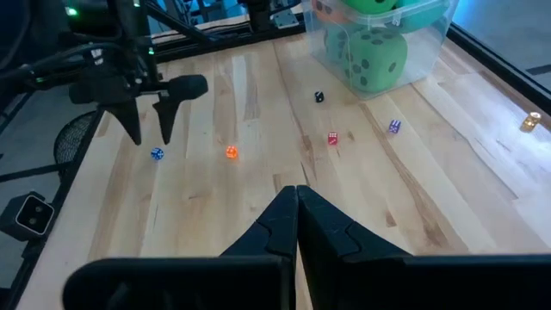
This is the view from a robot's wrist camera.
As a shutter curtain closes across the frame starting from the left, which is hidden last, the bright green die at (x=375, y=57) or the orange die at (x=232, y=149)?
the bright green die

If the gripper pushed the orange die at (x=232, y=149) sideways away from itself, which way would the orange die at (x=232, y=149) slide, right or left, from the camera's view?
left

